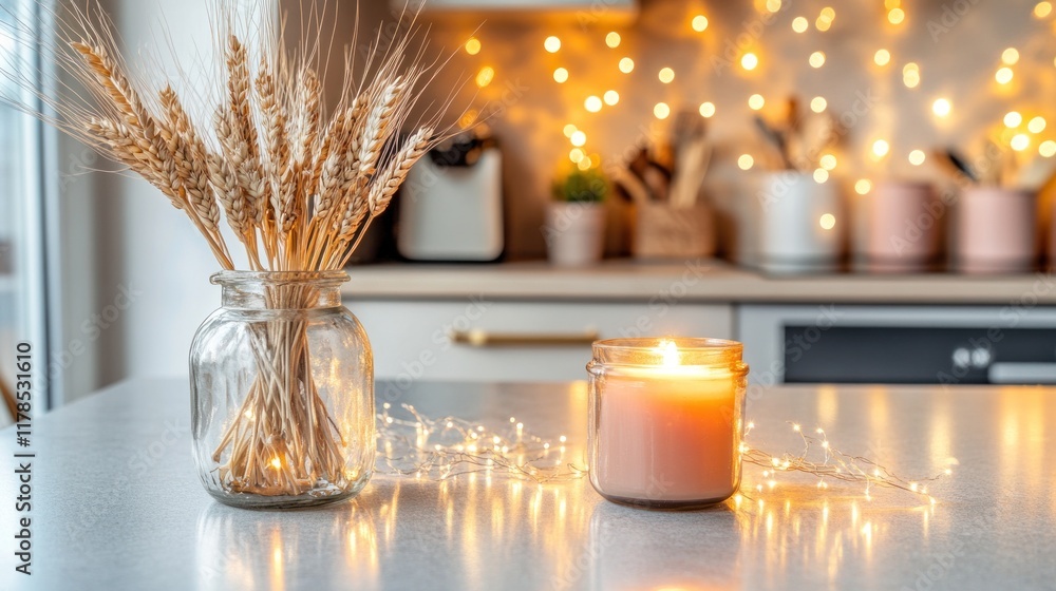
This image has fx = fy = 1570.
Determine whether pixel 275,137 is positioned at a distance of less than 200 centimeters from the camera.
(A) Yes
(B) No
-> A
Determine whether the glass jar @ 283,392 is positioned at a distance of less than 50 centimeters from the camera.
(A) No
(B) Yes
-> A
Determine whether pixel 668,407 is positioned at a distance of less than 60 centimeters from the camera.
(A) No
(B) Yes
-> A
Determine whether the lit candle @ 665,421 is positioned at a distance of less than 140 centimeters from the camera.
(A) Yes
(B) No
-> A
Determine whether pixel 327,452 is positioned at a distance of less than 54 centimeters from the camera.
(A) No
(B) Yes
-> A
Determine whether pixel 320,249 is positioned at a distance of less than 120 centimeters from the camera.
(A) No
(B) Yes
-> B
